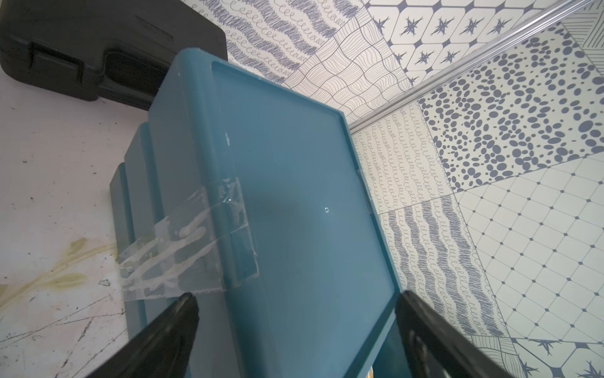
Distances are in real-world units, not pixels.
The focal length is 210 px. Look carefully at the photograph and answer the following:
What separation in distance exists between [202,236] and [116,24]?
29.8 cm

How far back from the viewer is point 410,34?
1.735ft

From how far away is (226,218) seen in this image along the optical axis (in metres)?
0.102

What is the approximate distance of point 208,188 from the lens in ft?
0.348

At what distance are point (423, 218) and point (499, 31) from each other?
522 millimetres

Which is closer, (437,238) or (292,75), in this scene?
(292,75)

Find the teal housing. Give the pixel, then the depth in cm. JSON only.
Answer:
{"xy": [294, 196], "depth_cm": 14.5}

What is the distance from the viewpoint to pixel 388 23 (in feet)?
1.609

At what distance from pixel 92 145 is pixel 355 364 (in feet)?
1.111

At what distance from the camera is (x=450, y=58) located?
632 mm

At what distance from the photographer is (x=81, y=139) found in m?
0.244

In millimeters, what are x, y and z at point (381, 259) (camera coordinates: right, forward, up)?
(85, 215, -72)

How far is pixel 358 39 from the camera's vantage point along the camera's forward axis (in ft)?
1.688

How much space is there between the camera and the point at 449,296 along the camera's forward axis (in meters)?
0.617

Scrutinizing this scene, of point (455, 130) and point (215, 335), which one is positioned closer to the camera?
point (215, 335)

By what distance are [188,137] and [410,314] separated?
133 mm

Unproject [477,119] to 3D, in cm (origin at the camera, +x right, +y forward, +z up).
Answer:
(52.8, 62.0, 17.7)

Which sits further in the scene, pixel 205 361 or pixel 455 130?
pixel 455 130
